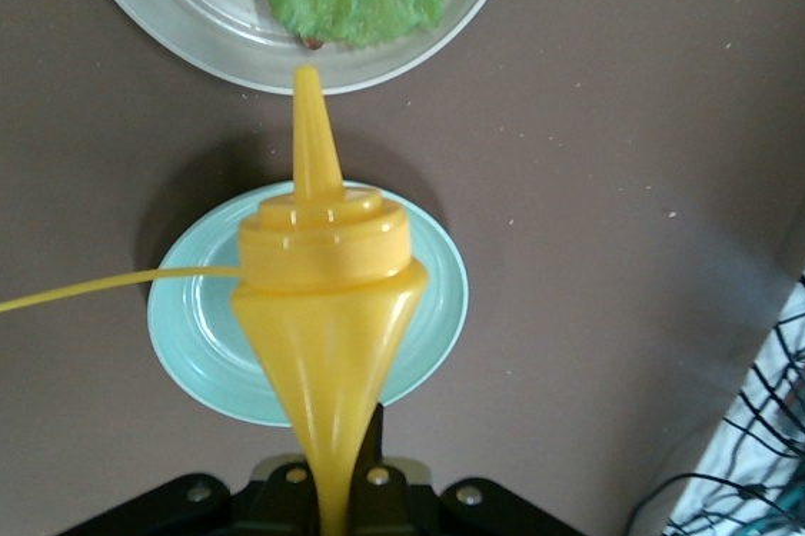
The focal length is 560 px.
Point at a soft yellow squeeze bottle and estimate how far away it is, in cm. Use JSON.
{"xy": [325, 299], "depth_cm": 11.3}
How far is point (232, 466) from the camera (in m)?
0.445
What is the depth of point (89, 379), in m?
0.369
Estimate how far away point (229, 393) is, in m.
0.374
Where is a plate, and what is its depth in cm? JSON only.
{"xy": [195, 3], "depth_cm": 25.0}
